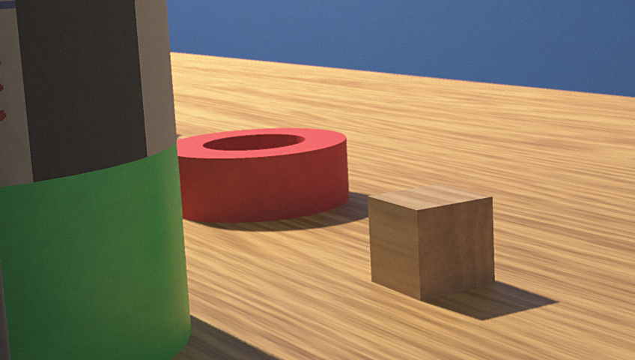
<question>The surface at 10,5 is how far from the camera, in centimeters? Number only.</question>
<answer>19.4</answer>
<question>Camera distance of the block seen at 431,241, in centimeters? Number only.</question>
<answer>25.7</answer>
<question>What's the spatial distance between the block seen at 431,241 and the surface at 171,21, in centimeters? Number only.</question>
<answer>276.0</answer>
